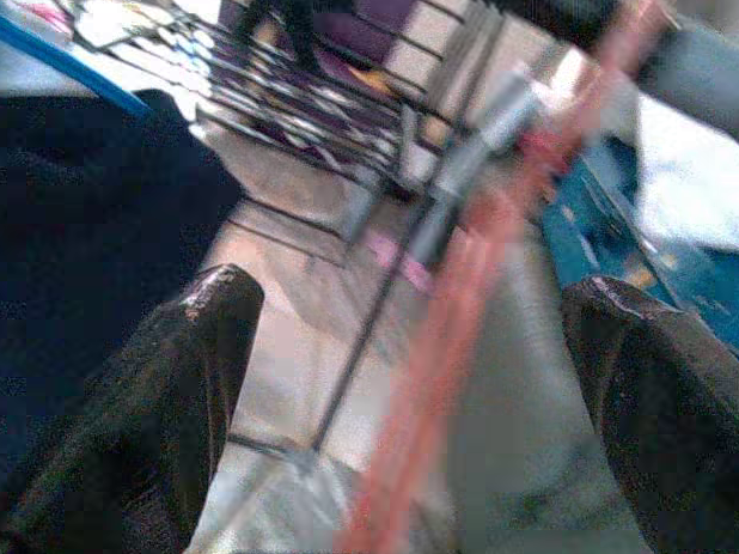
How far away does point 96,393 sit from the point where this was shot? Point 96,393 sits about 61 mm away.
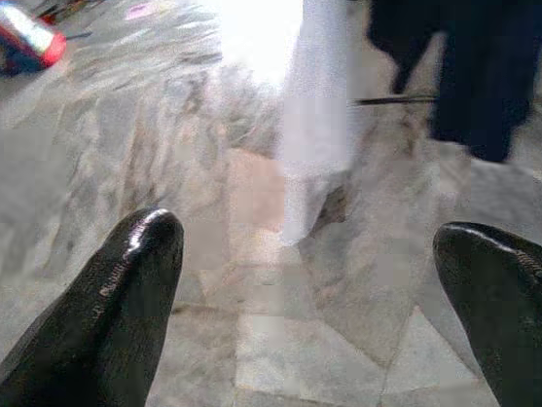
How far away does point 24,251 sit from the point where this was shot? Point 24,251 sits about 1089 mm away.
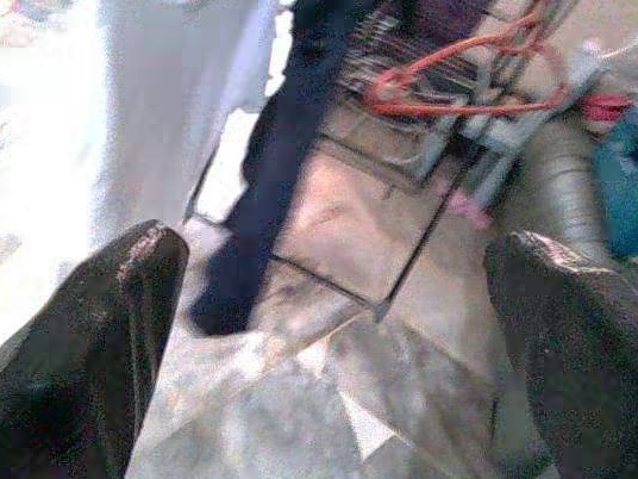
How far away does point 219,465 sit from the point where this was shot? Point 219,465 sits about 861 mm away.
